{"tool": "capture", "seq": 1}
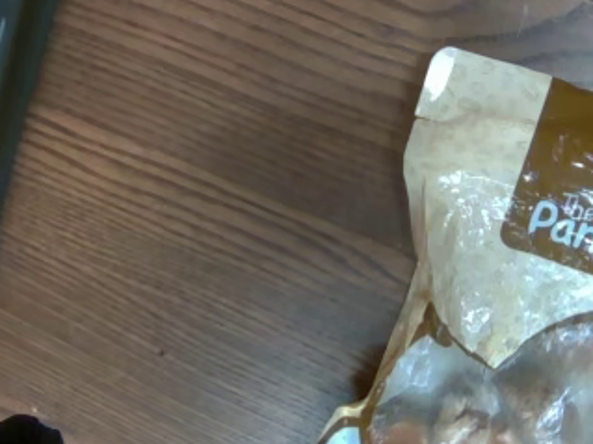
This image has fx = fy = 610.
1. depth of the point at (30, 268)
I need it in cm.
32.3
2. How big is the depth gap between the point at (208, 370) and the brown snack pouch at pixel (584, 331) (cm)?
8.9
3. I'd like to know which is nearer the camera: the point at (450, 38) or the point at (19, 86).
point at (450, 38)
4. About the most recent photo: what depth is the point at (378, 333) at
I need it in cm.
27.7
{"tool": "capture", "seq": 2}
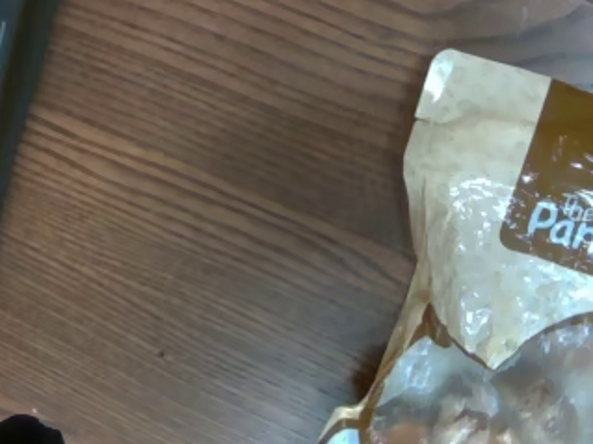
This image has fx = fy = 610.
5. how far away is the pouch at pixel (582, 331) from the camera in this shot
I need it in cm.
21.7
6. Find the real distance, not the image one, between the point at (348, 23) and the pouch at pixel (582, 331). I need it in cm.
15.8
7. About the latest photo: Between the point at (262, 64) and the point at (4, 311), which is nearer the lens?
point at (262, 64)
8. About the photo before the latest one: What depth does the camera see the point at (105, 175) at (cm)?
30.2
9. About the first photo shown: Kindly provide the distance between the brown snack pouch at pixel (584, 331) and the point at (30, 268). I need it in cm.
26.8
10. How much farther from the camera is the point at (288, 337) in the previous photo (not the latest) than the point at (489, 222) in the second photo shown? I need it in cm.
7.0
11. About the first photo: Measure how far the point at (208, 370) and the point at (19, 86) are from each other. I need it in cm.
16.4
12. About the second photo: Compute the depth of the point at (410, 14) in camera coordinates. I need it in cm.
25.2
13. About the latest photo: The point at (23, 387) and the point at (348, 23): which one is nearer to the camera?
point at (348, 23)
